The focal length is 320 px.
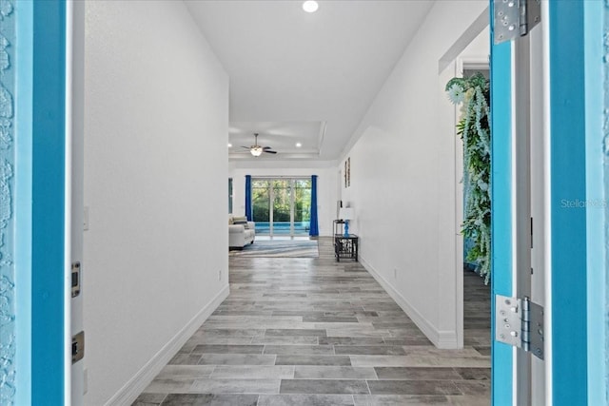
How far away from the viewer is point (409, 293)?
10.6 feet

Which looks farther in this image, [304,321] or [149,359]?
[304,321]

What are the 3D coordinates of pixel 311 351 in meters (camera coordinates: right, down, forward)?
(0.05, 1.13, 2.45)

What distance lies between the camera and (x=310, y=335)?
2752 mm

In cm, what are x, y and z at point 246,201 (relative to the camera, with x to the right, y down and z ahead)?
(-204, -7, 1136)

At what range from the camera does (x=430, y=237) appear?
271 centimetres

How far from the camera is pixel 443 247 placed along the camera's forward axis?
8.33 ft

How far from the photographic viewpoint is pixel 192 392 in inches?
75.7

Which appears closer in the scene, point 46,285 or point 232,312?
point 46,285

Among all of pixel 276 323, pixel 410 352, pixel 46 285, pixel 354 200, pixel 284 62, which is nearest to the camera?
pixel 46 285

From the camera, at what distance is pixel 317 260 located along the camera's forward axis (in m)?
6.53

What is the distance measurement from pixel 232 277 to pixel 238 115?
2.73 metres

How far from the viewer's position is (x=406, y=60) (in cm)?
329

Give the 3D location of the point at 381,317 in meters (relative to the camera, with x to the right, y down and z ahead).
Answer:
(0.76, 1.14, 3.21)

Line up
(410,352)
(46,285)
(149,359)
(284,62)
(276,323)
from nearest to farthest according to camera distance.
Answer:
(46,285)
(149,359)
(410,352)
(276,323)
(284,62)

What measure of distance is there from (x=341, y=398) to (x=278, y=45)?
120 inches

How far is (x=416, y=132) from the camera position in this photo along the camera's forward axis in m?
3.01

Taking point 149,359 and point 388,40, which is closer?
point 149,359

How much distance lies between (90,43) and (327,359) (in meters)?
2.35

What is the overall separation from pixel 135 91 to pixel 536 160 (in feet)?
6.52

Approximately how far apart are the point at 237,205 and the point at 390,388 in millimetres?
9928

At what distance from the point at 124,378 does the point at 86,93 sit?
1483mm

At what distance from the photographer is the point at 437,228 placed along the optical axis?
2.57 metres
